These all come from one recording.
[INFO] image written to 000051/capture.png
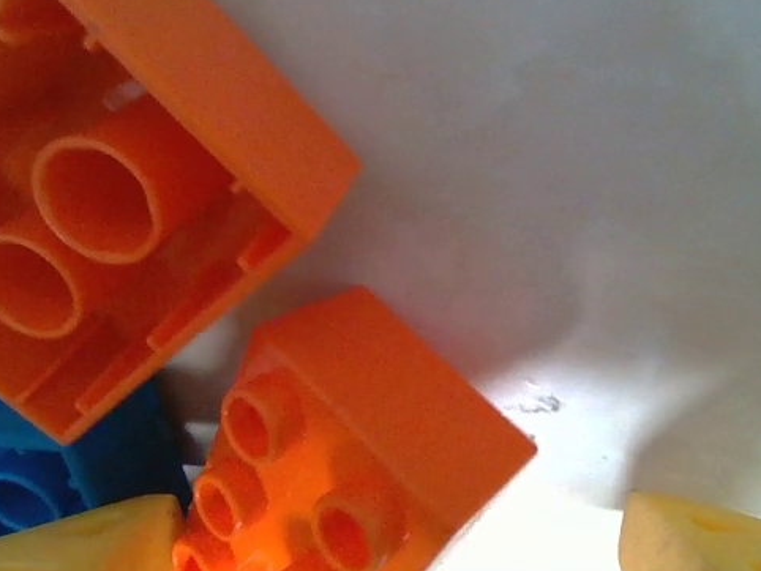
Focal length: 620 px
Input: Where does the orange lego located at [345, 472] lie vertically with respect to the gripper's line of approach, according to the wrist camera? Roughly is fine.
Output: Up: 2 centimetres
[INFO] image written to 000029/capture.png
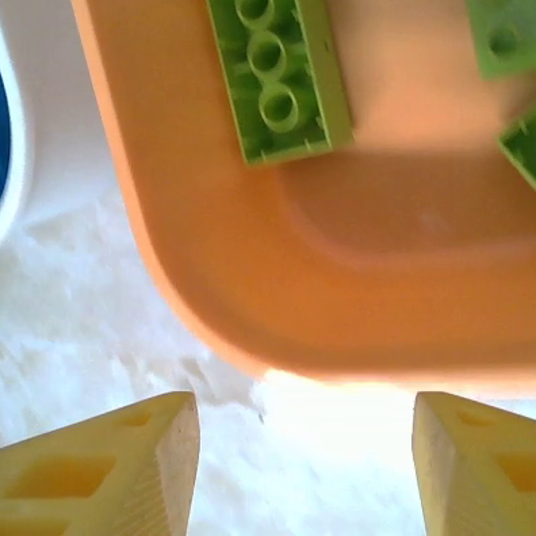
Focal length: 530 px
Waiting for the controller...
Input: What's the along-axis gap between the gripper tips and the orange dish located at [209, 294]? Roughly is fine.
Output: Approximately 5 centimetres
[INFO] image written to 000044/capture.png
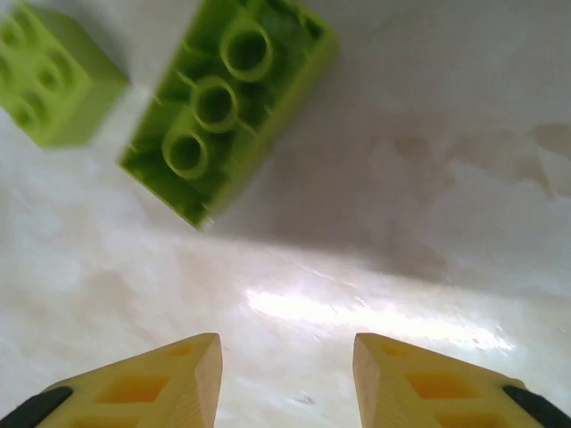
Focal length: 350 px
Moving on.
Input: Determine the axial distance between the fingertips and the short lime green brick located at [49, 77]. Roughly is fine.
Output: Approximately 4 centimetres
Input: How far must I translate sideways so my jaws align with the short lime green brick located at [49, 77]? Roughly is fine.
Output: Left: 7 centimetres
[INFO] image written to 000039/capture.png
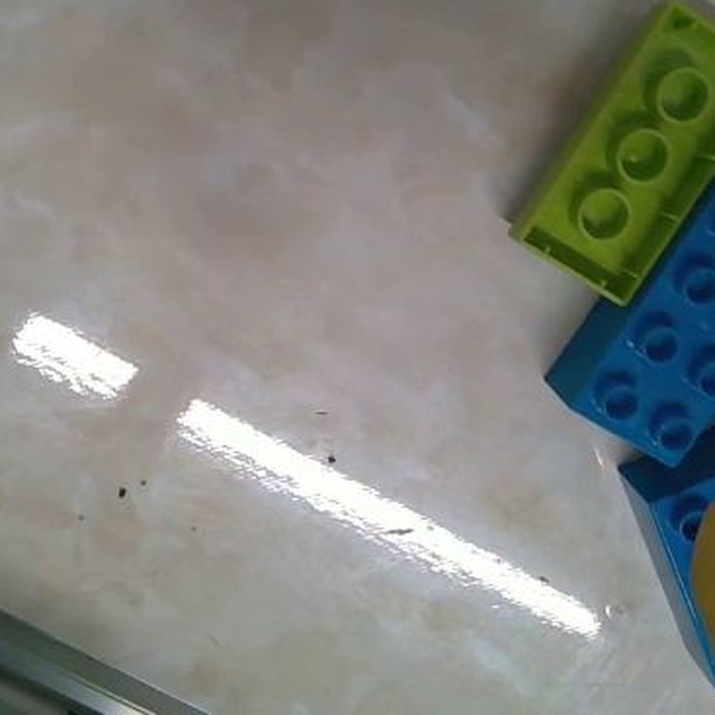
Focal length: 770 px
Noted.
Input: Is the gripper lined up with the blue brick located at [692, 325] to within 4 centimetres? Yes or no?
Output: No
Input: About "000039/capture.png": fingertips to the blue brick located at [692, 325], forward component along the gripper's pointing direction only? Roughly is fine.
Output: Approximately 8 centimetres
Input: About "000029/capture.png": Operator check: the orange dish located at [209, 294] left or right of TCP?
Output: Left
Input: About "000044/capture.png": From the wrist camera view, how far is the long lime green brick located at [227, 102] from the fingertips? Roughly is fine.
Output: Approximately 7 centimetres
